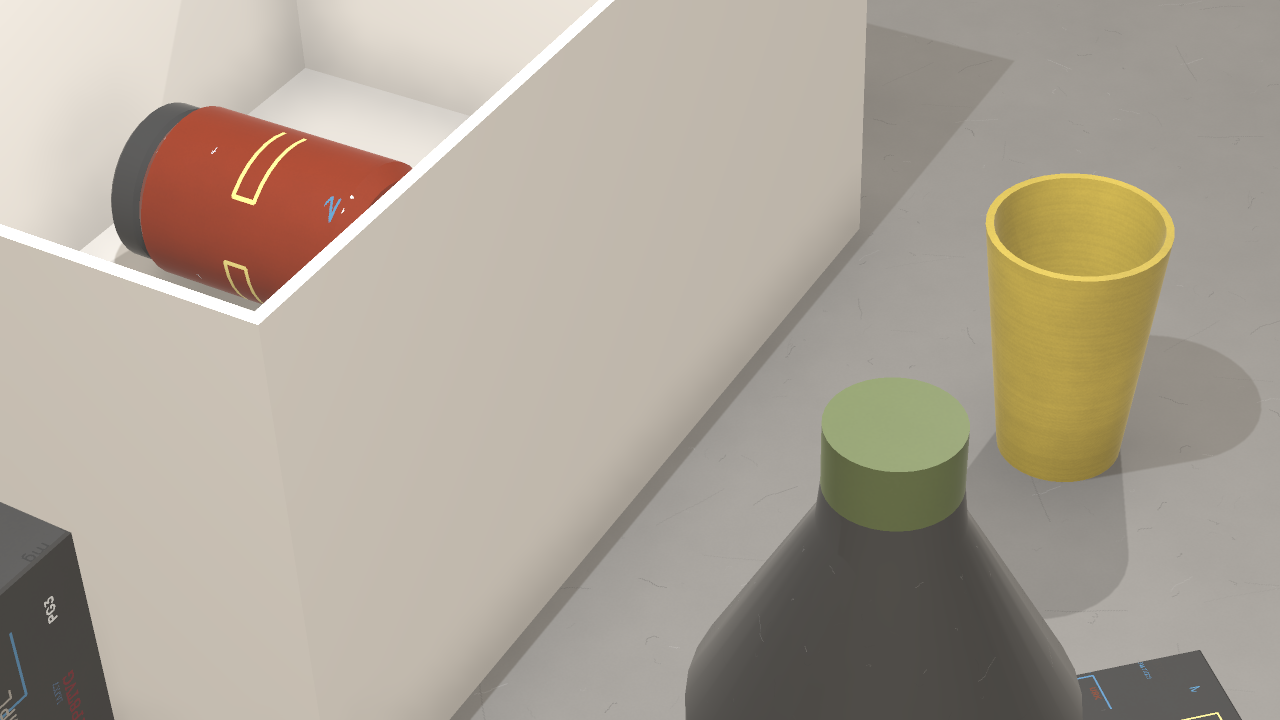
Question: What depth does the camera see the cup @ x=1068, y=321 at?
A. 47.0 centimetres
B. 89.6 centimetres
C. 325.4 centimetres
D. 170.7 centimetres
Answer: B. 89.6 centimetres

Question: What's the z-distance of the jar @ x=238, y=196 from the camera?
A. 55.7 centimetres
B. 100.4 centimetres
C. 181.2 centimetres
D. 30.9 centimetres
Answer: B. 100.4 centimetres

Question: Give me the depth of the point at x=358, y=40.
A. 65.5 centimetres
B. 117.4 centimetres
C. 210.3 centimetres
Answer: B. 117.4 centimetres

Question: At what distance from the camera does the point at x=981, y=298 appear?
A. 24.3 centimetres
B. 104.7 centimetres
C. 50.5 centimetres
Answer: B. 104.7 centimetres

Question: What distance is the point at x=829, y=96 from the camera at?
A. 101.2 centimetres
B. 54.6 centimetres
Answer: A. 101.2 centimetres

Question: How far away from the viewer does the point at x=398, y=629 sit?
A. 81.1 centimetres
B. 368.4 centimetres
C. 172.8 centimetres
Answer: A. 81.1 centimetres

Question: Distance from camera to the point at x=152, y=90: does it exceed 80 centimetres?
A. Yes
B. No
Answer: A. Yes

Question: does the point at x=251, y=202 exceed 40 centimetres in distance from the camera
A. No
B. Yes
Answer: B. Yes

